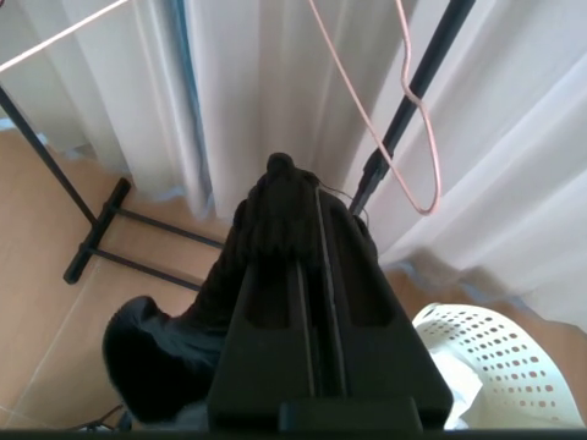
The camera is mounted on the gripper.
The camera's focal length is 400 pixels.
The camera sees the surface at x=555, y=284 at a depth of 1165 millimeters.
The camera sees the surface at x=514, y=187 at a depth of 861 millimeters.
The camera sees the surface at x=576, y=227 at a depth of 901 millimeters.
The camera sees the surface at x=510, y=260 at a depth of 1126 millimeters.
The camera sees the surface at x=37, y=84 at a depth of 1120 millimeters.
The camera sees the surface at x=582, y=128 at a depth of 680 millimeters.
